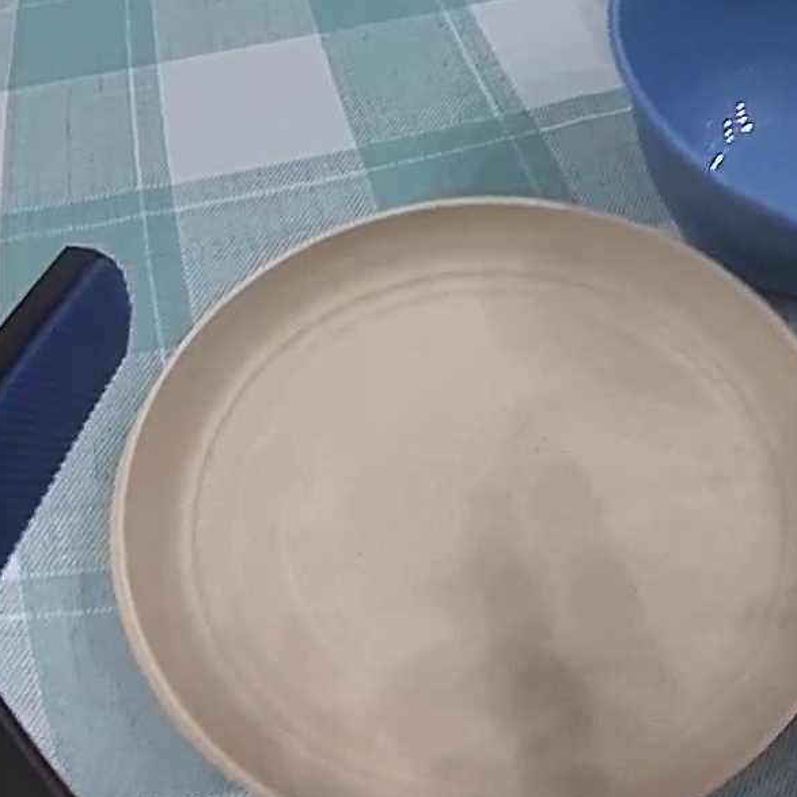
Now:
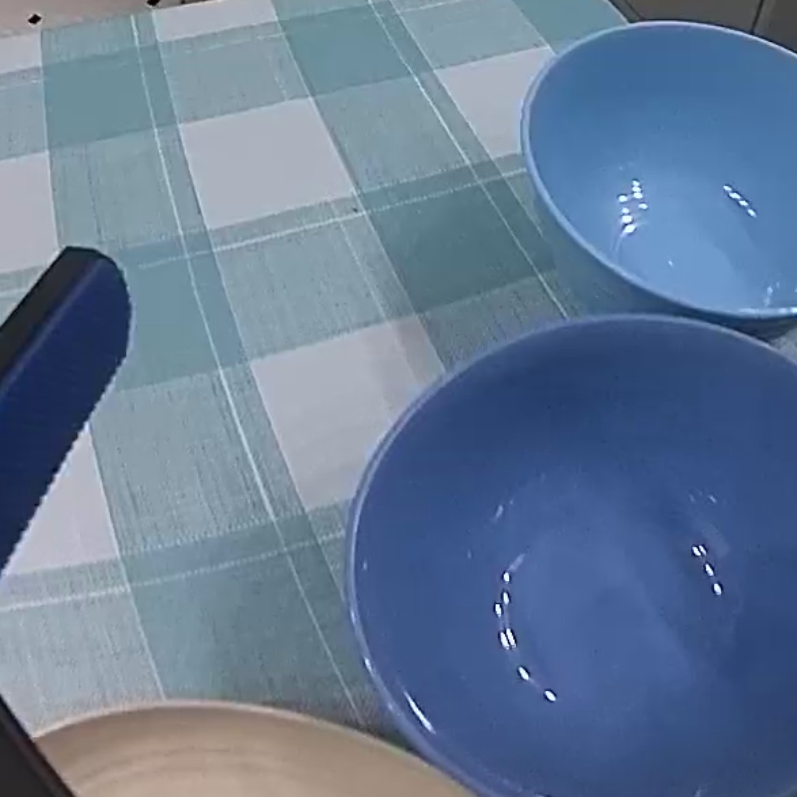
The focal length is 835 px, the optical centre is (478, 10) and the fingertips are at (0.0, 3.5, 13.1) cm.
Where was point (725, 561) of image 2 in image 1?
out of view
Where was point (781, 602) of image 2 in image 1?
out of view
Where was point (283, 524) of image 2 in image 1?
[506, 119]
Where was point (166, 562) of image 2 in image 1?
[400, 150]
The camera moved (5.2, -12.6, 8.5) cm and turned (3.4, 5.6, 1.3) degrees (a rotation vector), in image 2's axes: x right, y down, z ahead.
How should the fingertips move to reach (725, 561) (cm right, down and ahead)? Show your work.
Match in image 1: out of view, so can't triangulate
Depth ≈ 24.3 cm
Right of the camera ≈ 8.9 cm
Down from the camera ≈ 19.9 cm
Offset = (right, down, depth) - fingertips = (8.9, 19.9, 24.3) - (0.0, 3.5, 13.1) = (8.9, 16.4, 11.2) cm
Between the fingers? no
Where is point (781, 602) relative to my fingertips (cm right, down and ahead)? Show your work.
Match in image 1: out of view, so can't triangulate
Depth ≈ 21.8 cm
Right of the camera ≈ 10.3 cm
Down from the camera ≈ 20.2 cm
Offset = (right, down, depth) - fingertips = (10.3, 20.2, 21.8) - (0.0, 3.5, 13.1) = (10.3, 16.7, 8.7) cm
Between the fingers? no
